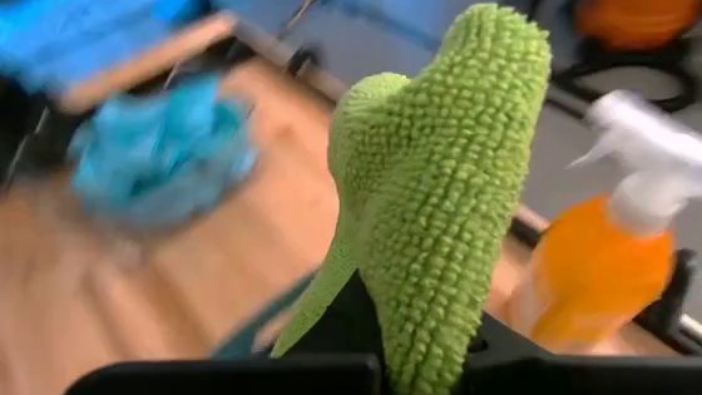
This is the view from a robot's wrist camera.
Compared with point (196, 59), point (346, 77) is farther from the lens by one hundred forty-two centimetres.
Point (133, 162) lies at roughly forty-six centimetres from the camera.
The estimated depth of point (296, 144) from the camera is sixty centimetres.
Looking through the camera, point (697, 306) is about one hundred twenty-five centimetres away.
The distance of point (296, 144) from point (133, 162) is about twenty-two centimetres.
